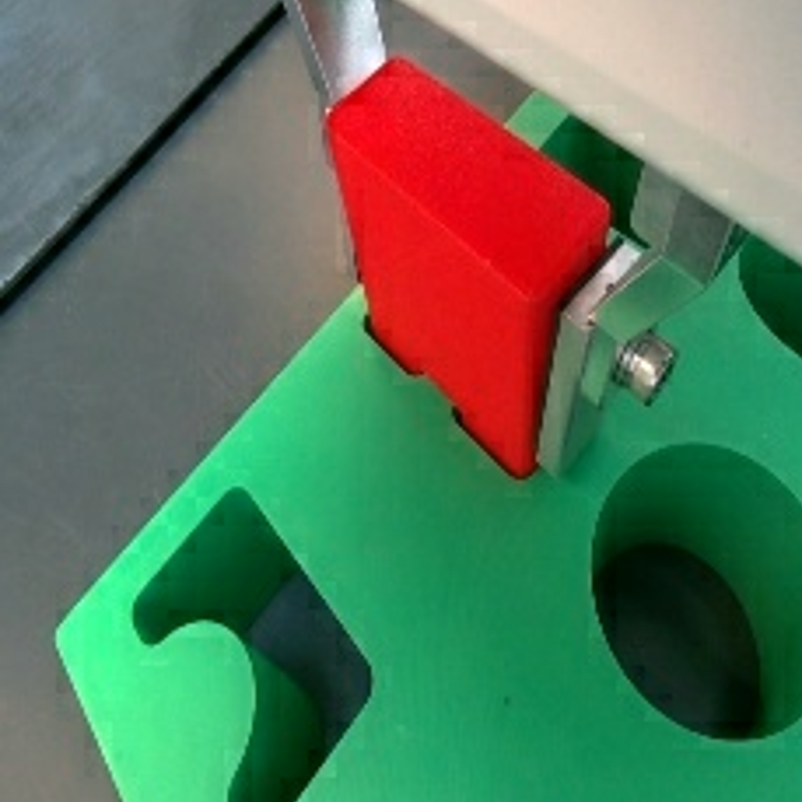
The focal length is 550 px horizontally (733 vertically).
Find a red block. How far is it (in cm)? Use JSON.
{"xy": [450, 239], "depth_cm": 10.8}
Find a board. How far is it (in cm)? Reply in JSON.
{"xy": [386, 660], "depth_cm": 12.8}
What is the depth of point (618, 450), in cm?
14.0
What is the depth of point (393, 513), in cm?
14.1
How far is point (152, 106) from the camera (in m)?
0.306
